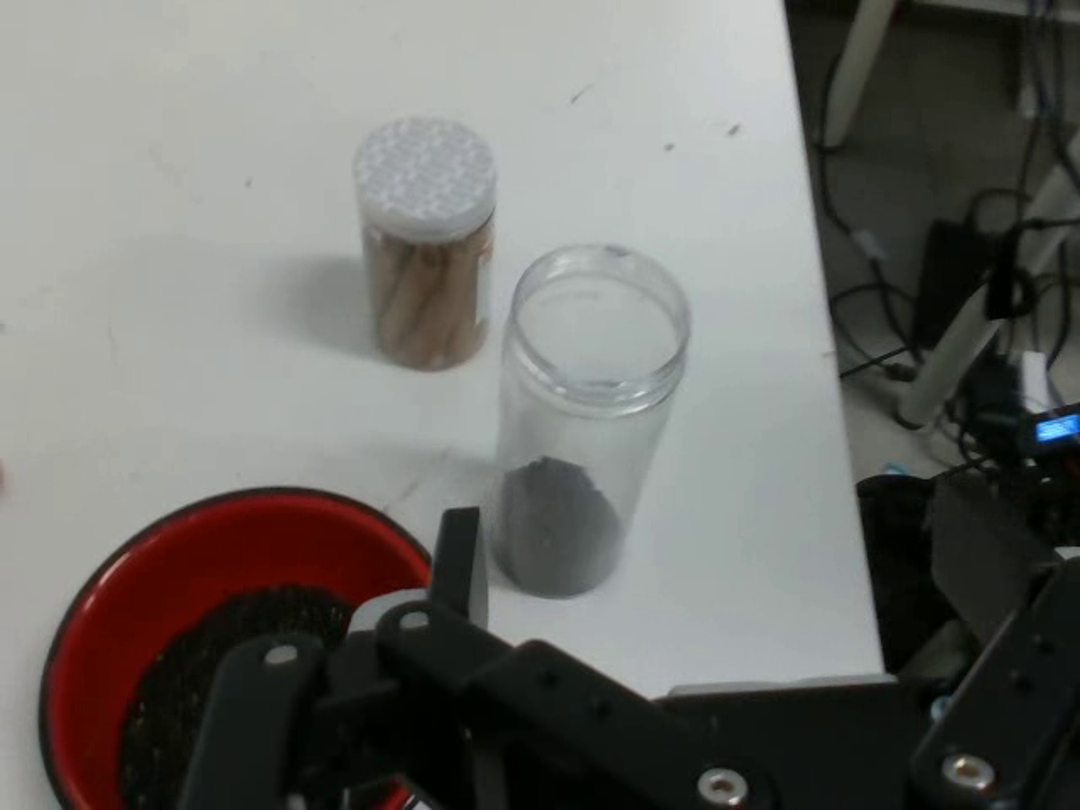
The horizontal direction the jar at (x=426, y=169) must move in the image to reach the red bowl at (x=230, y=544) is left.
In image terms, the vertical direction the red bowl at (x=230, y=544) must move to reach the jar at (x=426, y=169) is up.
